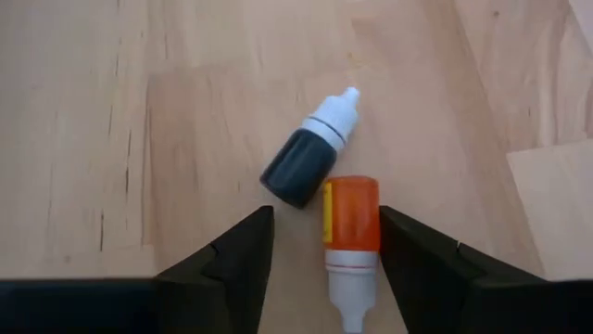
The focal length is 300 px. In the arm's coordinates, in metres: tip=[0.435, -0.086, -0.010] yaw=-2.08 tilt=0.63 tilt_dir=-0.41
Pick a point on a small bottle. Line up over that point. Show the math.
Small bottle: pixel (297, 171)
Going straight down, the gripper lands at: (326, 222)
Gap right in the image ≈ -0.009 m
Gap up in the image ≈ 0.013 m
Image right, in the arm's axes = (cos(yaw), sin(yaw)) = (cos(-2.08), sin(-2.08)) = (-0.487, -0.873)
Image up, in the arm's axes = (-sin(yaw), cos(yaw)) = (0.873, -0.487)
Move = gap right · image right + gap up · image up = -0.009 · (-0.487, -0.873) + 0.013 · (0.873, -0.487) = (0.016, 0.002) m
Target = tip + move = (0.435, -0.086) + (0.016, 0.002) = (0.451, -0.084) m
Length of the move = √(0.016² + 0.002²) = 0.016 m
Already lined up (within 0.02 m)? 0.016 < 0.02, so yes
